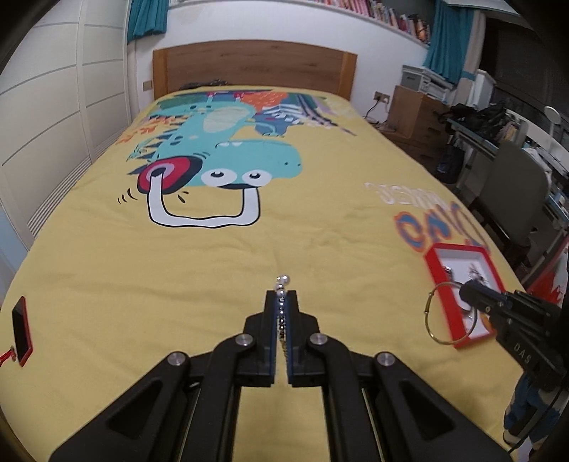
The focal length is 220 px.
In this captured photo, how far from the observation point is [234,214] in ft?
1.322

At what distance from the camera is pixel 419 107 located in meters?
1.221

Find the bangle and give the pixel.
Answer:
(436, 313)

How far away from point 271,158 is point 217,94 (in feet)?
2.890

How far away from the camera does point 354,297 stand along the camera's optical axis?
11.84 inches

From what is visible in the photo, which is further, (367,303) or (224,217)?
(224,217)

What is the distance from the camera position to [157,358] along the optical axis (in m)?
0.214

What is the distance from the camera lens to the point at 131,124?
93.5 centimetres

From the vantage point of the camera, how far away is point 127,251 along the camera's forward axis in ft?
1.063

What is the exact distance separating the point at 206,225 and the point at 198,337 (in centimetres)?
20.3

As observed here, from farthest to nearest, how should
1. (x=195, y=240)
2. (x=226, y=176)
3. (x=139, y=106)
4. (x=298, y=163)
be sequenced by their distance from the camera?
(x=139, y=106), (x=298, y=163), (x=226, y=176), (x=195, y=240)

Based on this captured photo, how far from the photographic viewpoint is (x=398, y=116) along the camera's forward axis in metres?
1.490

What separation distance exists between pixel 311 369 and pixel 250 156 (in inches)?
23.47

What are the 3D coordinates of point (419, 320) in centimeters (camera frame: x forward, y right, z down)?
(27.5, 21.4, 12.5)

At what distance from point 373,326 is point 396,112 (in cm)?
198.0

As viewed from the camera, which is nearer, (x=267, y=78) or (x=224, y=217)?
(x=224, y=217)

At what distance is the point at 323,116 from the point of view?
3.416 feet

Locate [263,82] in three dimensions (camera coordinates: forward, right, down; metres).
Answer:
(1.319, -0.135, -1.168)
